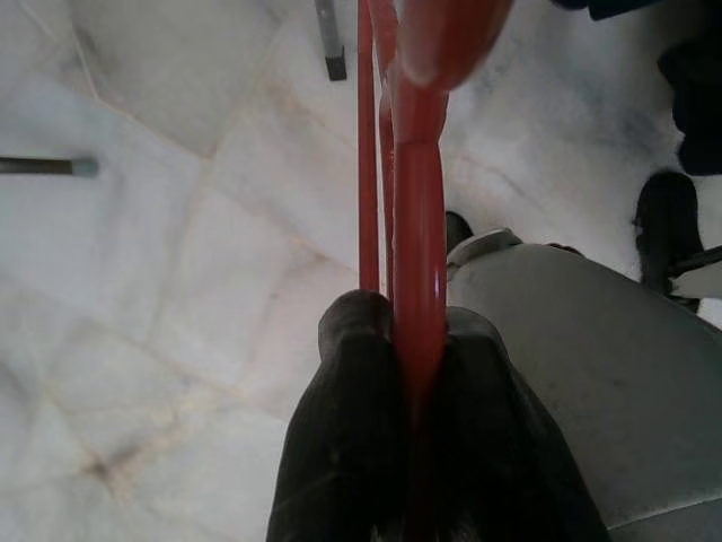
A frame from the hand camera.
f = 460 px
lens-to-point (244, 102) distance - 596 mm
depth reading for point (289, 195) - 616 mm
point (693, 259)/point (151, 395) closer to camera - point (693, 259)
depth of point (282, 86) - 588 mm
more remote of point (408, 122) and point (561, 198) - point (561, 198)
